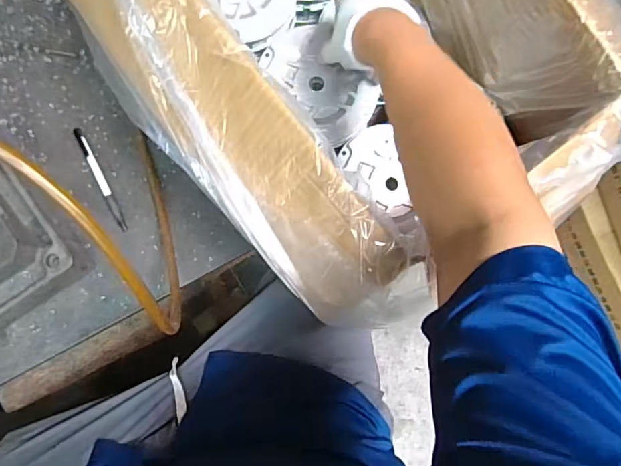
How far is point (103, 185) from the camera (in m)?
0.602
